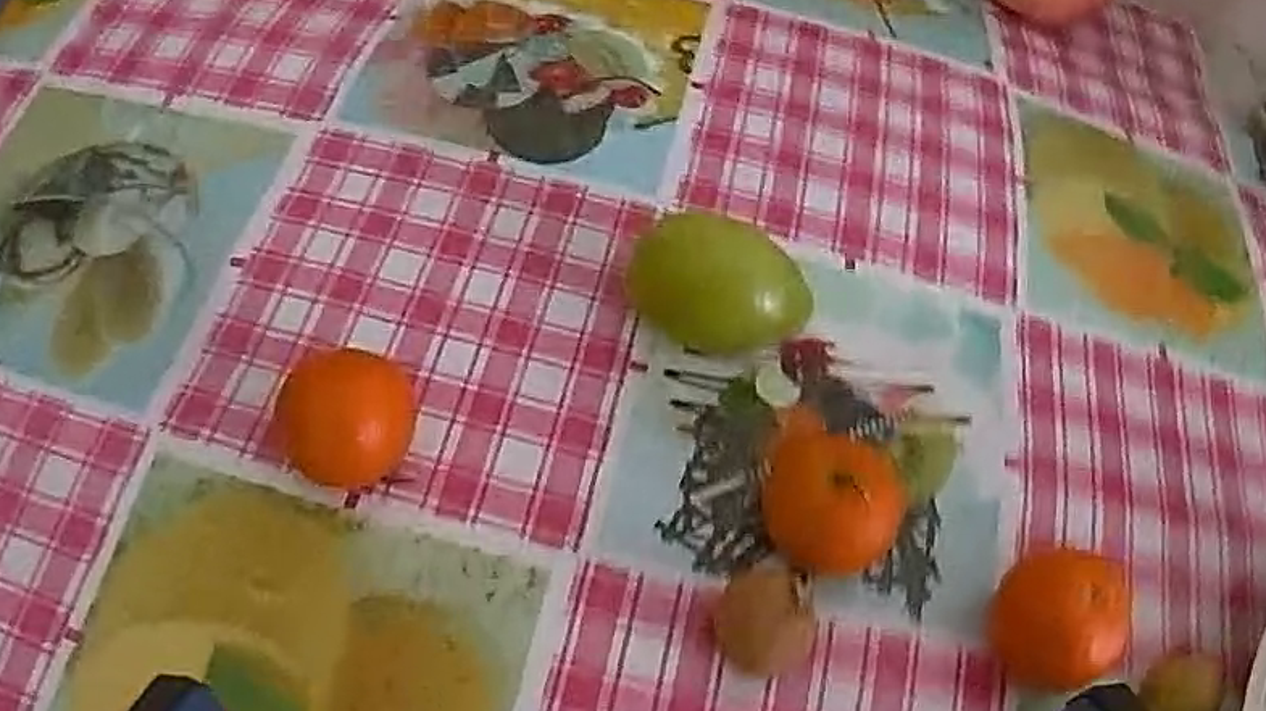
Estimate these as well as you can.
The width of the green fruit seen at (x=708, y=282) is 4.9 cm.
